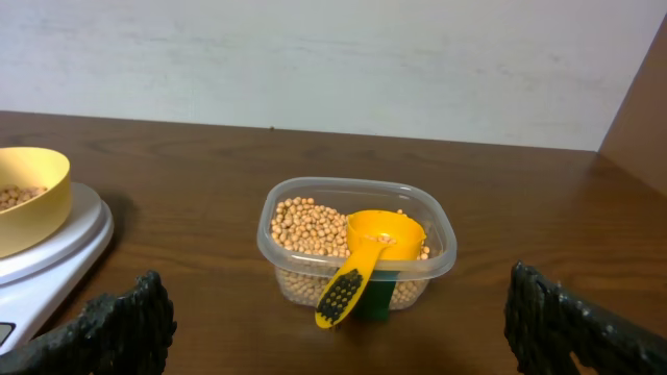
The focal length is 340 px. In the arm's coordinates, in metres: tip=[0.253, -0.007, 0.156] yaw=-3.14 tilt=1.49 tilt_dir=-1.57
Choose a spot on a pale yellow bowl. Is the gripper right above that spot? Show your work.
Pale yellow bowl: pixel (33, 167)
Where the gripper would land: below the picture
Gap right in the picture ≈ -0.271 m
Gap up in the picture ≈ 0.208 m
Picture right, in the arm's axes = (cos(yaw), sin(yaw)) = (cos(-3.14), sin(-3.14)) = (-1.000, -0.002)
Picture up, in the arm's axes = (-sin(yaw), cos(yaw)) = (0.002, -1.000)
Move = gap right × picture right + gap up × picture up = -0.271 × (-1.000, -0.002) + 0.208 × (0.002, -1.000) = (0.271, -0.207) m
Target = tip + move = (0.253, -0.007) + (0.271, -0.207) = (0.524, -0.214) m
Length of the move = √(0.271² + (-0.207)²) = 0.341 m
Lined up (within 0.02 m)? 0.341 ≥ 0.02, so no
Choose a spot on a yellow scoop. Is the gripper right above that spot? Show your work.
Yellow scoop: pixel (386, 234)
Where the gripper would land: below the picture
Gap right in the picture ≈ 0.056 m
Gap up in the picture ≈ 0.182 m
Picture right, in the arm's axes = (cos(yaw), sin(yaw)) = (cos(-3.14), sin(-3.14)) = (-1.000, -0.002)
Picture up, in the arm's axes = (-sin(yaw), cos(yaw)) = (0.002, -1.000)
Move = gap right × picture right + gap up × picture up = 0.056 × (-1.000, -0.002) + 0.182 × (0.002, -1.000) = (-0.056, -0.182) m
Target = tip + move = (0.253, -0.007) + (-0.056, -0.182) = (0.197, -0.189) m
Length of the move = √((-0.056)² + (-0.182)²) = 0.190 m
Lined up (within 0.02 m)? 0.190 ≥ 0.02, so no
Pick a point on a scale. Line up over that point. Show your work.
Scale: pixel (43, 271)
Where the gripper would land: below the picture
Gap right in the picture ≈ -0.221 m
Gap up in the picture ≈ 0.130 m
Picture right, in the arm's axes = (cos(yaw), sin(yaw)) = (cos(-3.14), sin(-3.14)) = (-1.000, -0.002)
Picture up, in the arm's axes = (-sin(yaw), cos(yaw)) = (0.002, -1.000)
Move = gap right × picture right + gap up × picture up = -0.221 × (-1.000, -0.002) + 0.130 × (0.002, -1.000) = (0.221, -0.130) m
Target = tip + move = (0.253, -0.007) + (0.221, -0.130) = (0.474, -0.137) m
Length of the move = √(0.221² + (-0.130)²) = 0.256 m
Lined up before the move (within 0.02 m)? 0.256 ≥ 0.02, so no
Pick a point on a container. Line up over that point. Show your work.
Container: pixel (304, 271)
Where the gripper would land: below the picture
Gap right in the picture ≈ -0.013 m
Gap up in the picture ≈ 0.113 m
Picture right, in the arm's axes = (cos(yaw), sin(yaw)) = (cos(-3.14), sin(-3.14)) = (-1.000, -0.002)
Picture up, in the arm's axes = (-sin(yaw), cos(yaw)) = (0.002, -1.000)
Move = gap right × picture right + gap up × picture up = -0.013 × (-1.000, -0.002) + 0.113 × (0.002, -1.000) = (0.013, -0.113) m
Target = tip + move = (0.253, -0.007) + (0.013, -0.113) = (0.266, -0.120) m
Length of the move = √(0.013² + (-0.113)²) = 0.114 m
Lined up before the move (within 0.02 m)? 0.114 ≥ 0.02, so no
